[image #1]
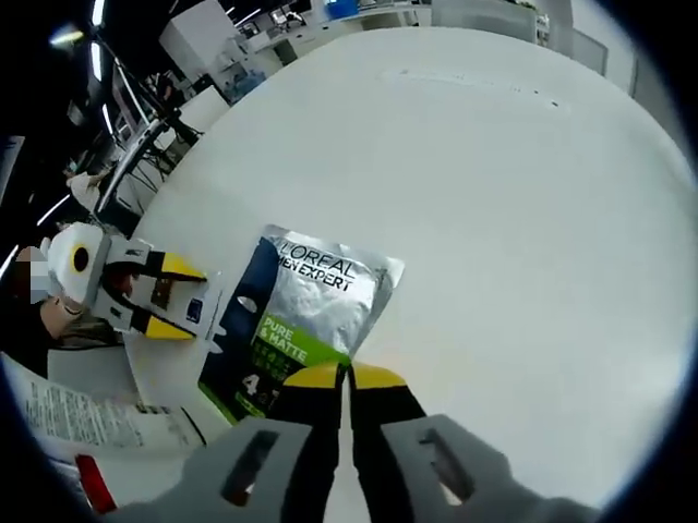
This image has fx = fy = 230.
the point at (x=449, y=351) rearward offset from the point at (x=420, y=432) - 0.06 m.
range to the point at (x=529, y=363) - 0.09 m.
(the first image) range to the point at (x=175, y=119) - 0.42 m.
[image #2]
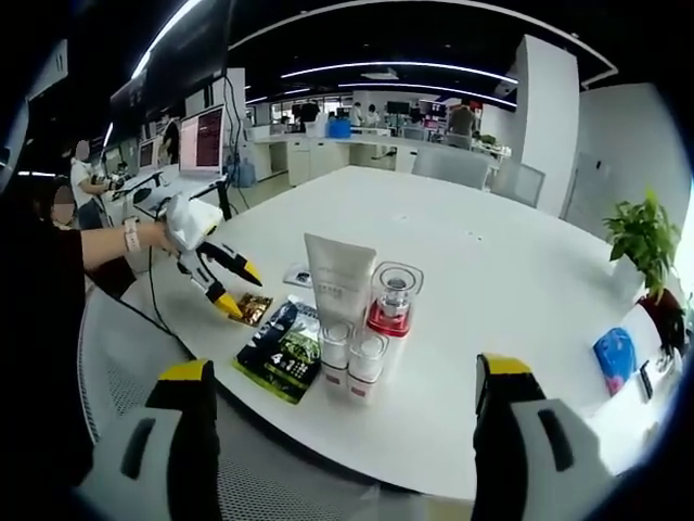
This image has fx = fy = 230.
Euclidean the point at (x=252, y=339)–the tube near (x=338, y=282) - 0.20 m.
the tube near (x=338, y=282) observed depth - 0.18 m.
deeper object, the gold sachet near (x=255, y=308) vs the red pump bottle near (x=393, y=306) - The gold sachet.
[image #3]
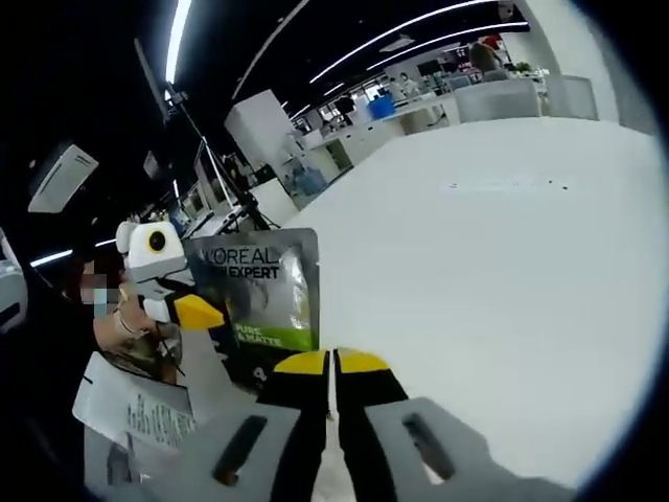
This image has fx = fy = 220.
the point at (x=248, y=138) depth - 3.85 m.
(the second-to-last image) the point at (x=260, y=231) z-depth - 0.58 m.
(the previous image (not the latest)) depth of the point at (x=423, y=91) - 4.17 m.
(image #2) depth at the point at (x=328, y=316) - 0.20 m.
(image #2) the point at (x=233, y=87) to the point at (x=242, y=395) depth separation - 3.01 m.
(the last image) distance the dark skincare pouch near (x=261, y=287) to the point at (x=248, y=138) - 4.69 m.
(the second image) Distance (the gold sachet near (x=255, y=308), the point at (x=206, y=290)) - 0.09 m.
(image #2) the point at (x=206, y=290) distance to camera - 0.29 m.
